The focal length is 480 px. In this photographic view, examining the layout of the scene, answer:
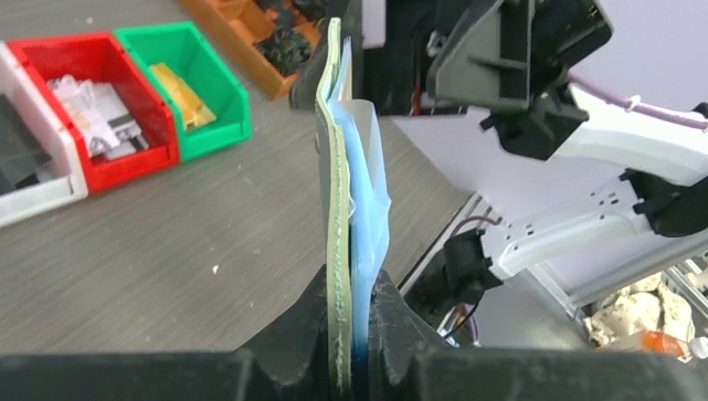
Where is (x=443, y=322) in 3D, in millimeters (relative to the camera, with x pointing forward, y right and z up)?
(739, 140, -190)

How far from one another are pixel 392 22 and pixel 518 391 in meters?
0.337

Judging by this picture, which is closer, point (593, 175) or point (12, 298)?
point (12, 298)

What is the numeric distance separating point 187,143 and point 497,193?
61.9cm

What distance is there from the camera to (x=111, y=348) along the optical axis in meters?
0.482

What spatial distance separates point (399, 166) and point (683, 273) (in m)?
0.947

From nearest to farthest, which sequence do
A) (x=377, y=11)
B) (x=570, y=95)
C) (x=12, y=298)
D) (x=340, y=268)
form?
(x=340, y=268), (x=570, y=95), (x=12, y=298), (x=377, y=11)

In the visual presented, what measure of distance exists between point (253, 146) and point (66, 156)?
0.279m

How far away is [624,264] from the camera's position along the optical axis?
88.4 centimetres

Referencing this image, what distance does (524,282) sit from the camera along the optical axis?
909 mm

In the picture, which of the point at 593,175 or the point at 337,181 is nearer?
the point at 337,181

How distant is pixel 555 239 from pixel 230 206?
42.5 cm

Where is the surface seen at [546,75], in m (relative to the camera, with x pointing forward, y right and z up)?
(0.376, 0.151, 0.098)

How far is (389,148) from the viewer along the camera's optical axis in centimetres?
91.3

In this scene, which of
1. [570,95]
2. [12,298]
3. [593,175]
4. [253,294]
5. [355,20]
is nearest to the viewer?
[355,20]

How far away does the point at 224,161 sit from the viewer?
68.8 cm

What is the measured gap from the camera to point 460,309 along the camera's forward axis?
0.772 meters

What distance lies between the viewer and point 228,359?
0.033 metres

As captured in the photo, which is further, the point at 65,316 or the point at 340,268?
the point at 65,316

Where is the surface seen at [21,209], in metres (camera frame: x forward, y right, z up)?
(0.477, -0.334, -0.009)

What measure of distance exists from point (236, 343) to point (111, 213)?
0.212m

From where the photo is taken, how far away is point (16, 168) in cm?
49.7

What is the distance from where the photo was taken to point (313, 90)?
27.8 centimetres
